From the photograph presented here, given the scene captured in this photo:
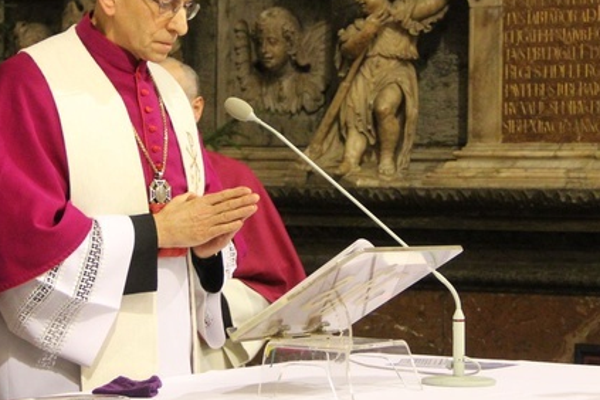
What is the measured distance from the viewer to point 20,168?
166 inches

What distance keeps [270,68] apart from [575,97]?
1775 millimetres

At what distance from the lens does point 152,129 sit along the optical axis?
4.61 metres

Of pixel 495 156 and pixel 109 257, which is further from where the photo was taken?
pixel 495 156

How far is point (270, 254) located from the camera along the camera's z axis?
236 inches

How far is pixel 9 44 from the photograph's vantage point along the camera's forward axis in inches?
380

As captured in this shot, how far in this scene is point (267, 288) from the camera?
5951 millimetres

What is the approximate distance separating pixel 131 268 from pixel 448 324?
3826 mm

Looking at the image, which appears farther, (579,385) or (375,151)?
(375,151)

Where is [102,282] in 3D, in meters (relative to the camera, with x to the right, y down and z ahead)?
(-0.49, 0.20, 4.09)

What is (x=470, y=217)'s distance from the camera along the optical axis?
7733 millimetres

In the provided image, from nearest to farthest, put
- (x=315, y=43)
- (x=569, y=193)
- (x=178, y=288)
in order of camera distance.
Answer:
1. (x=178, y=288)
2. (x=569, y=193)
3. (x=315, y=43)

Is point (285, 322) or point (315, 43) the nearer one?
point (285, 322)

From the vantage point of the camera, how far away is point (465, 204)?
7.68 meters

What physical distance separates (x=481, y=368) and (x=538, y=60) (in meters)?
3.99

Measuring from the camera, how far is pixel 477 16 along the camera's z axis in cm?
804

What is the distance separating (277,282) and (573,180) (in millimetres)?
2195

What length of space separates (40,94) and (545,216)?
3.67 metres

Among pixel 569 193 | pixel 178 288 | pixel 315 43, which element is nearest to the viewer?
pixel 178 288

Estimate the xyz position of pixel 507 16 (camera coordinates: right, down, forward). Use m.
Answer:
(1.01, -0.89, 8.00)

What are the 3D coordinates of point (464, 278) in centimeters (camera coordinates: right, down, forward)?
(77, 37, 770)

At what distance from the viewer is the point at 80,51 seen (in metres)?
4.57

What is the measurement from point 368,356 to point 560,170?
12.3 ft
